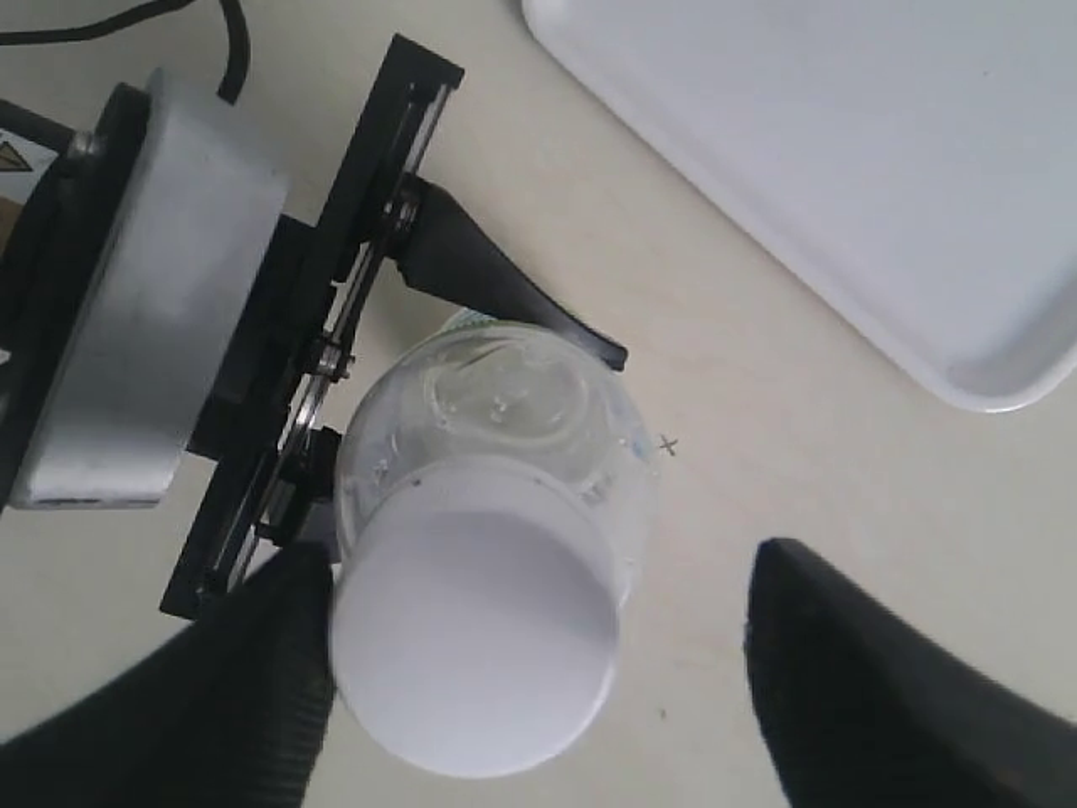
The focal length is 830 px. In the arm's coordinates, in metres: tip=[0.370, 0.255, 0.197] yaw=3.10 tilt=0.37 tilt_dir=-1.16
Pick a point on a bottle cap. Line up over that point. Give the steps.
Bottle cap: at (473, 647)
Going straight down, the gripper lands at: (547, 603)
Gap right in the picture ≈ -0.009 m
Gap up in the picture ≈ -0.003 m
Picture right, in the arm's axes = (cos(yaw), sin(yaw)) = (cos(3.10), sin(3.10)) = (-0.999, 0.042)
Picture up, in the arm's axes = (-sin(yaw), cos(yaw)) = (-0.042, -0.999)
Move = gap right * picture right + gap up * picture up = -0.009 * (-0.999, 0.042) + (-0.003) * (-0.042, -0.999) = (0.009, 0.003) m
Target = tip + move = (0.370, 0.255) + (0.009, 0.003) = (0.379, 0.258) m
Length of the move = sqrt(0.009^2 + 0.003^2) = 0.009 m
Lined up to begin with (within 0.02 m)? 0.009 < 0.02, so yes
